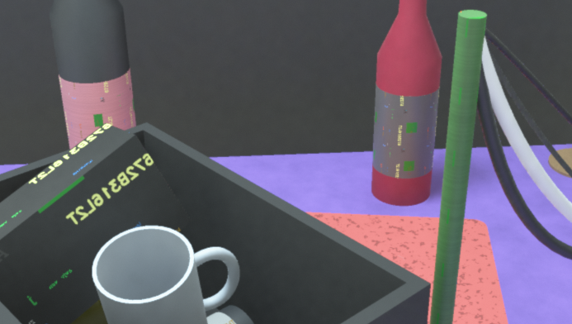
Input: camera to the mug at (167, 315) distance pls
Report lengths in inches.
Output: ~24.8 inches
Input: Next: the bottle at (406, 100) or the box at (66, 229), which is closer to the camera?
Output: The box
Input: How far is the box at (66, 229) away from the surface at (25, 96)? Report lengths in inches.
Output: ~25.5 inches
